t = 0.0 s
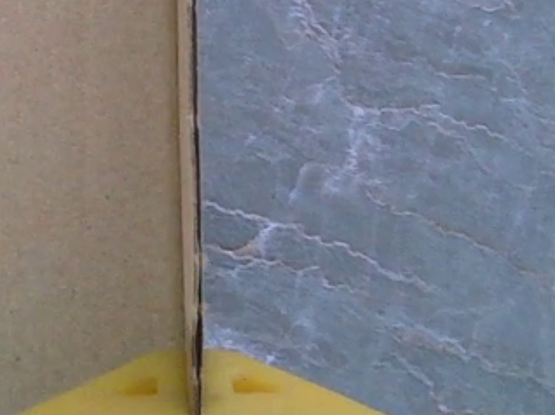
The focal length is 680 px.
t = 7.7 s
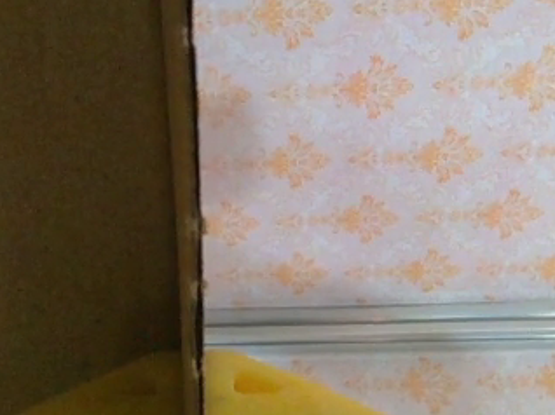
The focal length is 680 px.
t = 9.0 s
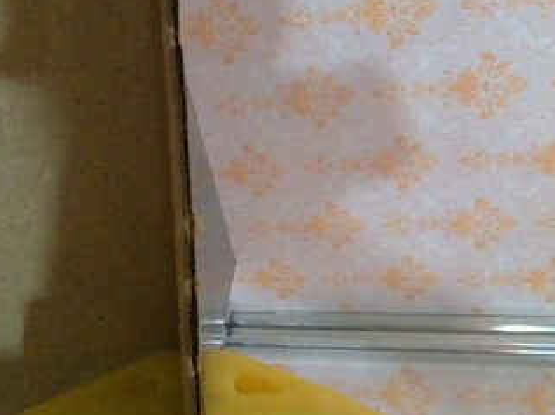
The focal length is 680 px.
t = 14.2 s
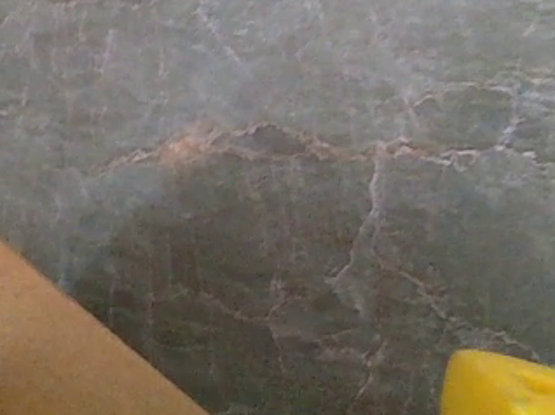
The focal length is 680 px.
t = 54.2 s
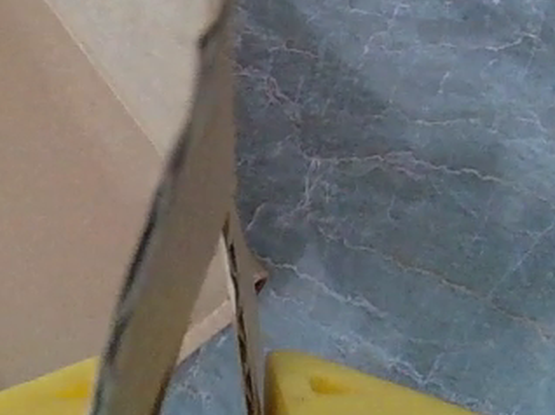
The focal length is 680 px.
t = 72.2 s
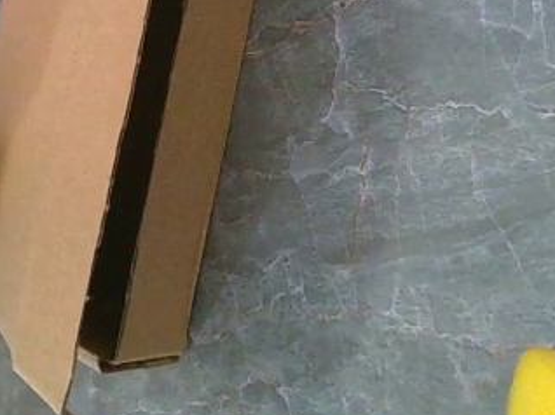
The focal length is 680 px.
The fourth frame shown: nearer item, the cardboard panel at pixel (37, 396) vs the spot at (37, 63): cardboard panel at pixel (37, 396)
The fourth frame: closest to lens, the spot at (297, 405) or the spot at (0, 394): spot at (0, 394)
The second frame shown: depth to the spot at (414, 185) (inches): 23.5
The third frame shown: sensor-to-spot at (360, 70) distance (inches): 20.1
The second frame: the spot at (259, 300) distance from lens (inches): 27.8
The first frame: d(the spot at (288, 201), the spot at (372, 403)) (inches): 2.3
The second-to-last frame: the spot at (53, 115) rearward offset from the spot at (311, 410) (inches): 7.3
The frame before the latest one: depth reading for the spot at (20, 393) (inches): 3.1
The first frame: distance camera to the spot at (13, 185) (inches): 5.0
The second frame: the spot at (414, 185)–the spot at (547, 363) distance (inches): 9.0
